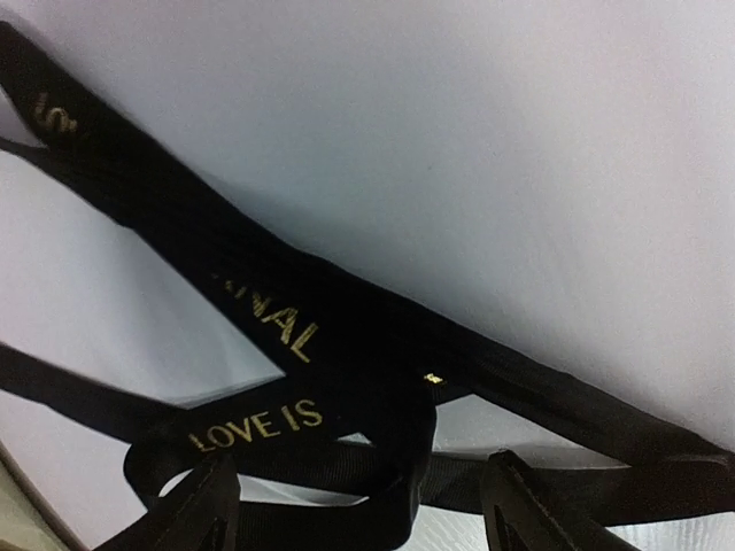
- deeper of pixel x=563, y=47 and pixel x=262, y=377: Pixel x=262, y=377.
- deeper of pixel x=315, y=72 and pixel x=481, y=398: Pixel x=481, y=398.
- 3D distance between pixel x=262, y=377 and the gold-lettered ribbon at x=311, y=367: 0.017 meters.
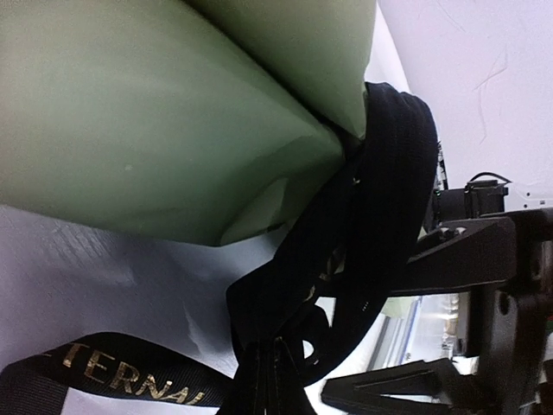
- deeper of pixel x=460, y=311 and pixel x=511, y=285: Pixel x=460, y=311.
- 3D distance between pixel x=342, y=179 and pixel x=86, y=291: 0.090 meters.
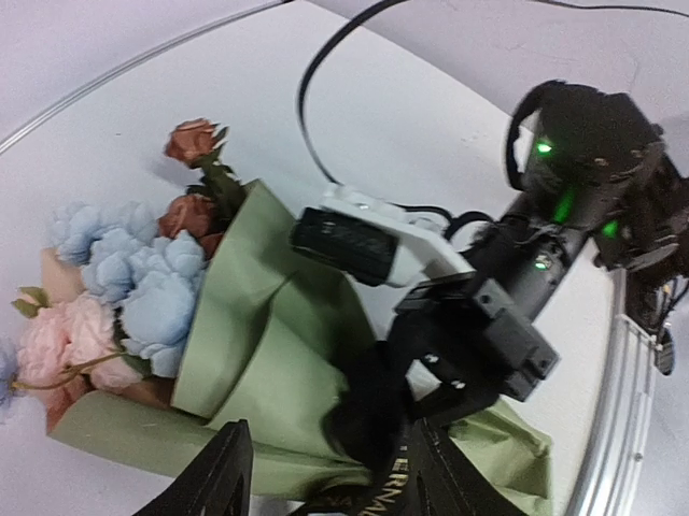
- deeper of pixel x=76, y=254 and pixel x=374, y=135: Pixel x=374, y=135.
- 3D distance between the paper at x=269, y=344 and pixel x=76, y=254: 0.146 meters.
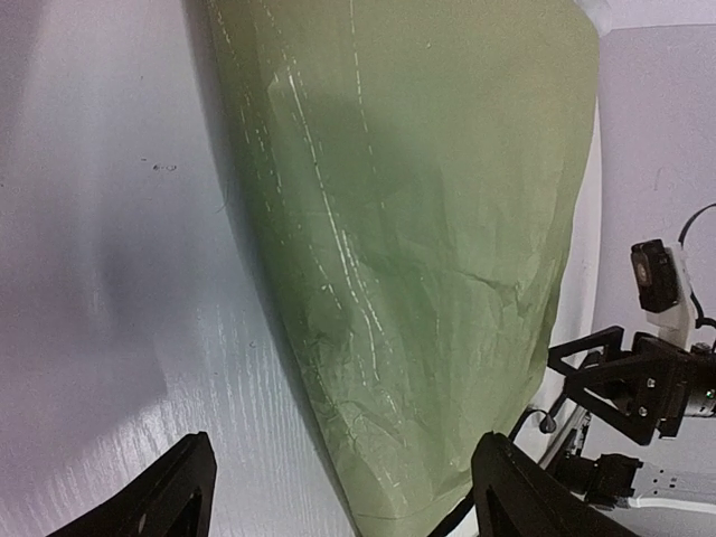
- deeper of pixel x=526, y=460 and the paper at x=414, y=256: The paper at x=414, y=256.
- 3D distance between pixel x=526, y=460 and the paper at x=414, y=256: 0.077 meters.
